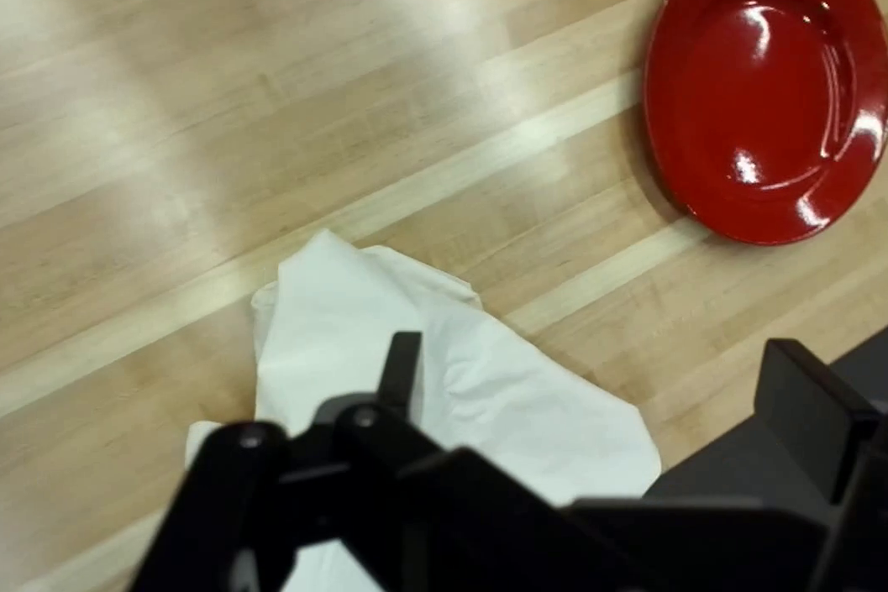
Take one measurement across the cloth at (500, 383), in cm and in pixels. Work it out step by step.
True size ≈ 28.5 cm
Endpoints: (255, 319), (641, 420)
Apparent size = √((641 - 255)² + (420 - 319)²) = 399 px
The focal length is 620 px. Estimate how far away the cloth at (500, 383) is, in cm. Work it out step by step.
Distance from the camera = focal length × true size / apparent size = 620 × 28.5 / 399 = 44.3 cm
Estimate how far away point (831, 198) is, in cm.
55.1
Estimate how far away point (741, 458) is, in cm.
159.1
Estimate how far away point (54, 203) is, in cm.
39.3
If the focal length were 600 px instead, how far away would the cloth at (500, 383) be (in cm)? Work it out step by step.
Distance from the camera = focal length × true size / apparent size = 600 × 28.5 / 399 = 42.9 cm
